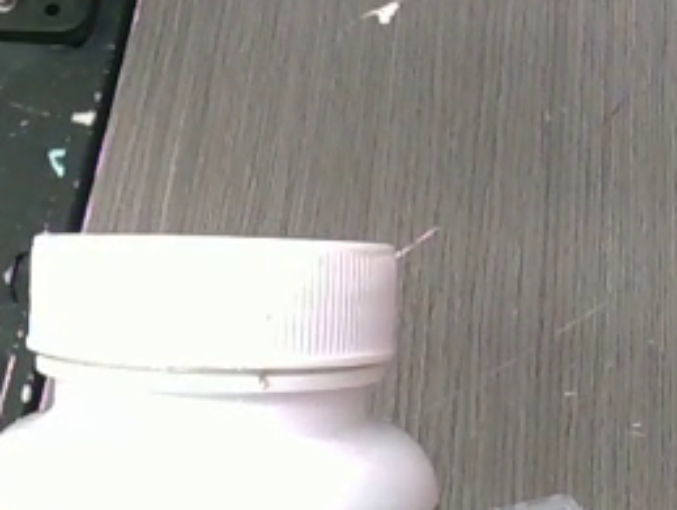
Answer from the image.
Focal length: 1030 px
Prompt: How far would I have to move to get from the surface at (66, 508) to the surface at (56, 375) in a straight line?
Response: About 0.014 m

Prompt: How far would I have to move to get from the surface at (461, 435) to the surface at (267, 35) in a straight line?
Response: About 0.176 m

Prompt: How far would I have to move to get from the surface at (437, 239) to the surface at (432, 236) in a straight line?
Response: About 0.002 m

Prompt: Which is closer: the surface at (432, 236), the surface at (56, 375)?
Response: The surface at (56, 375)

Prompt: How far off is the surface at (437, 239) from whoever took this picture?
Response: About 0.363 m

Prompt: How much distance separates the camera from the surface at (461, 435)?
Response: About 0.328 m

Prompt: Tell me how far into the scene the surface at (257, 479) sits, measured from the camera.
Response: About 0.090 m

